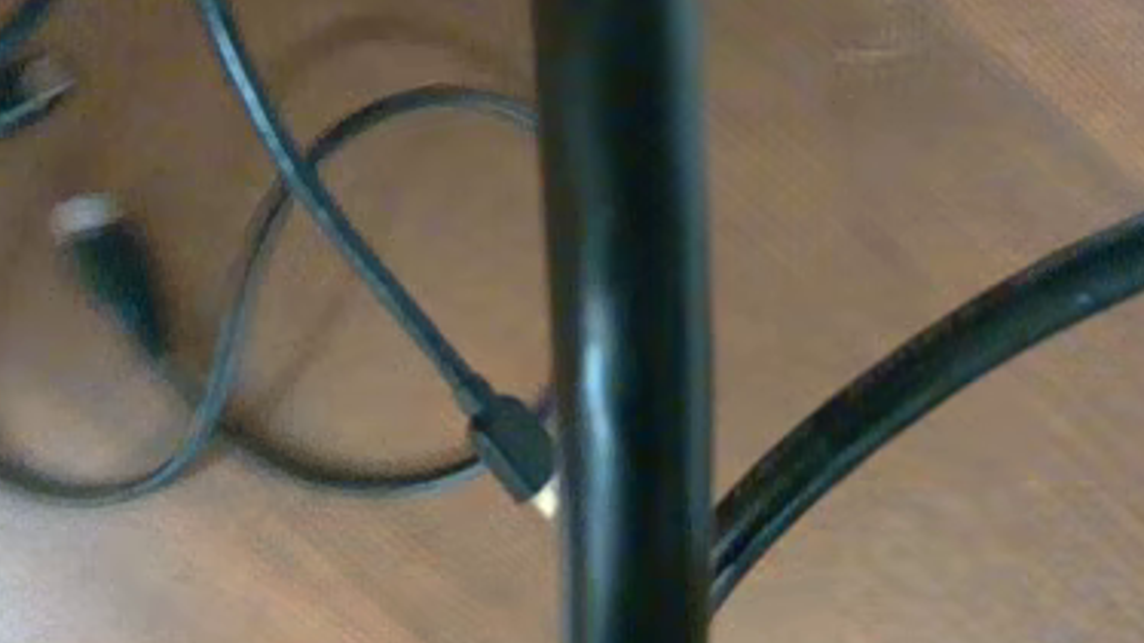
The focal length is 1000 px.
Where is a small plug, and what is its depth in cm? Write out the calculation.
Position in the image: (96, 240)
Edges: (71, 199), (167, 349)
Size in the image = sqrt((167 - 71)^2 + (349 - 199)^2) = 178 px
Actual size ≈ 5.5 cm
Depth = focal length * actual size / size in the image = 1000 * 5.5 / 178 = 30.9 cm
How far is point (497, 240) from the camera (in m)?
0.319
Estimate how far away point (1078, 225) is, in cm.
32.9
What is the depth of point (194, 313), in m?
0.317
